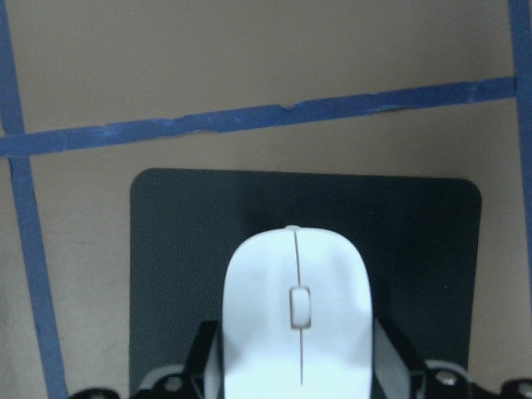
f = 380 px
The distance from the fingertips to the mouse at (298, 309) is 2 cm.
